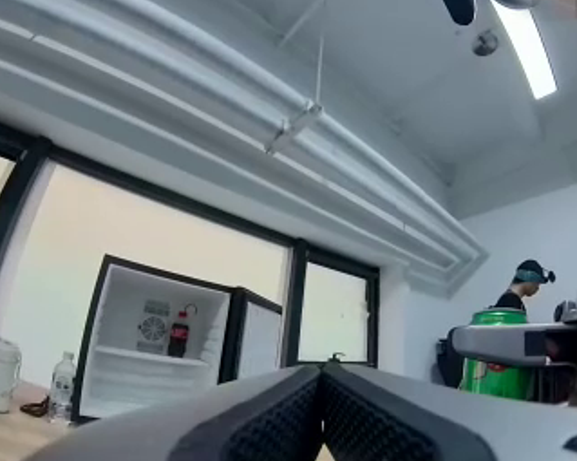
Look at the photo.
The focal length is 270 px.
[request] How far is the point at (131,24) to the point at (487,96) (m)? Answer in a sentence.
[reply] The direct distance between the point at (131,24) and the point at (487,96) works out to 2.73 m.
[request] Who's closer to the camera, the point at (131,24) or the point at (317,255)? Answer in a sentence.
[reply] Of the point at (131,24) and the point at (317,255), the camera is closer to the point at (131,24).
[request] Which is nearer to the camera, would you say: the point at (389,338) or the point at (67,259)? Answer in a sentence.
[reply] In the comparison between the point at (389,338) and the point at (67,259), the closer to the camera is the point at (67,259).
